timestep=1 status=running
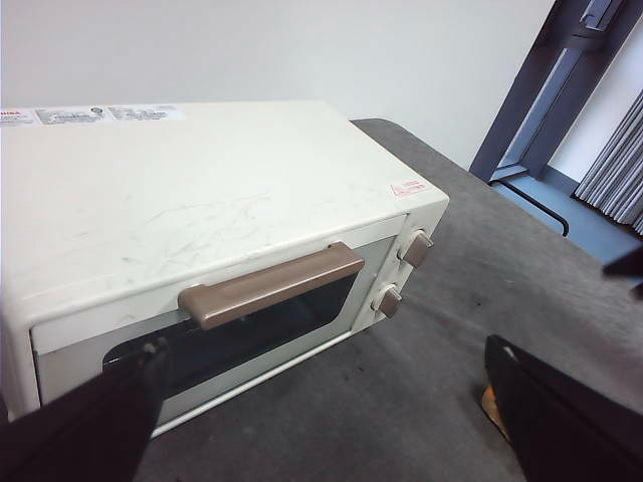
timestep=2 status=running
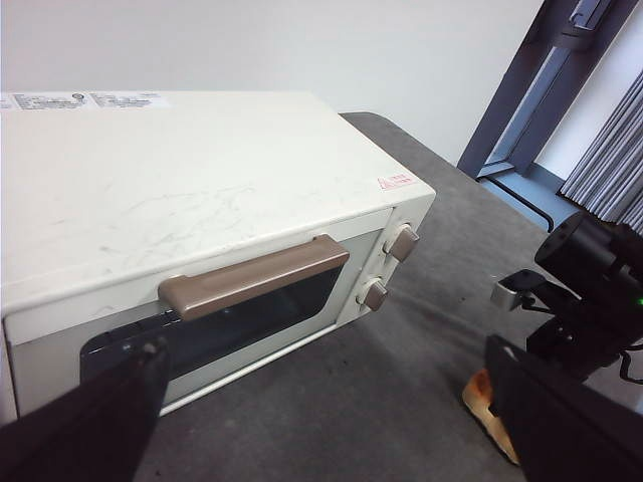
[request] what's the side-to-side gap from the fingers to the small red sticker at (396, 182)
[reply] Relative to the jaws, the side-to-side position of the small red sticker at (396, 182) is 62 millimetres right.
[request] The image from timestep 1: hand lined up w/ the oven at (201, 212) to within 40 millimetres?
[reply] no
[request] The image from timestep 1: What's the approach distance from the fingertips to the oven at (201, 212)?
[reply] Projected onto the approach axis, the distance from the fingertips to the oven at (201, 212) comes to 194 millimetres.
